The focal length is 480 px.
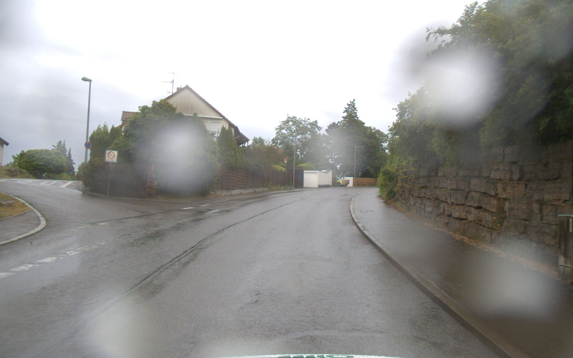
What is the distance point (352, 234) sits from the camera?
13.7m

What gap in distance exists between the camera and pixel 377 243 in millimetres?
11373

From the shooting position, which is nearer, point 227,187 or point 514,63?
point 514,63

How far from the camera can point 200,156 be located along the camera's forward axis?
26.9m

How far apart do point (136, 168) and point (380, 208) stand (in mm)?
15194

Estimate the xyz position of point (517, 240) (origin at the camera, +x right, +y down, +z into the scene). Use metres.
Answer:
(4.52, 1.22, 9.61)

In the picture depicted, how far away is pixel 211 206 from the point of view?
2403 centimetres

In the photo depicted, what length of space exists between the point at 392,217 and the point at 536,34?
12.4 metres

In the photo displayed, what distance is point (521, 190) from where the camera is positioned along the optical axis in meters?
9.68

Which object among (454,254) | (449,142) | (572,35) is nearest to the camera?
(572,35)

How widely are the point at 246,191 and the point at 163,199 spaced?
46.5ft

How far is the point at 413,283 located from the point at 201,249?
15.9ft

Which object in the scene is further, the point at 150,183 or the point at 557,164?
the point at 150,183

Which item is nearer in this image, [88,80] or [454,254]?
[454,254]

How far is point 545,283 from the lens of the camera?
22.6 feet

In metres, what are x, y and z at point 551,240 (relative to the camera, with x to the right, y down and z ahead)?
(4.45, 1.06, 8.23)

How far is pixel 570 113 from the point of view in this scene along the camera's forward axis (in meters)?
7.31

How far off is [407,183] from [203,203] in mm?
10928

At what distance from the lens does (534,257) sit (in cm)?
838

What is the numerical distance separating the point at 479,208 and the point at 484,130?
2.77m

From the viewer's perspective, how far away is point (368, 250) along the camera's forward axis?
422 inches

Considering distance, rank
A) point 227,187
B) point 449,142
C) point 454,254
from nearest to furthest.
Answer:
point 454,254 < point 449,142 < point 227,187

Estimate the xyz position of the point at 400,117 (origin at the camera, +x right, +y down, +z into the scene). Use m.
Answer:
(3.94, -2.02, 17.29)
